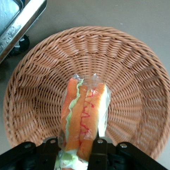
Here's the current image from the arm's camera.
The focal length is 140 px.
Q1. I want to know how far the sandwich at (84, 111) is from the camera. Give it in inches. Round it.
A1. about 6 in

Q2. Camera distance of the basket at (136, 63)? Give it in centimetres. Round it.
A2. about 25 cm

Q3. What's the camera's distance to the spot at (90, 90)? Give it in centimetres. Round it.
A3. about 17 cm

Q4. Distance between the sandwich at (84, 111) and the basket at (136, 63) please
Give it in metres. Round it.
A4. about 0.16 m

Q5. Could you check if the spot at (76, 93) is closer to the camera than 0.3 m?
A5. yes

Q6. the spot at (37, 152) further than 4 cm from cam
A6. yes

